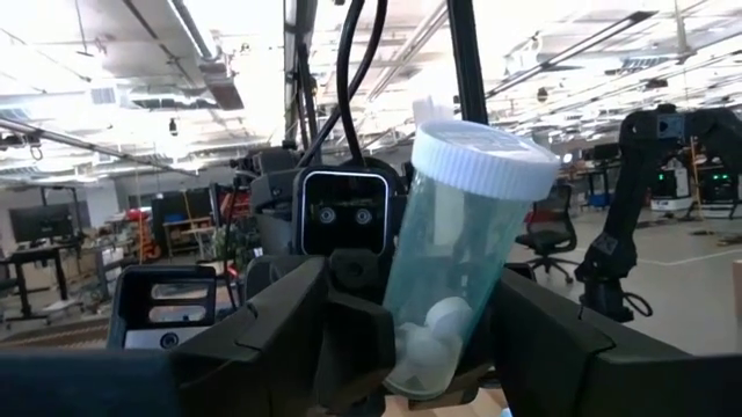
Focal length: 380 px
According to the wrist camera, the bottle at pixel 451,255 sits relative to the claw's center line at 2.1 centimetres up.
I need to move sideways to line up with the bottle at pixel 451,255, and the move is 0.6 centimetres right.
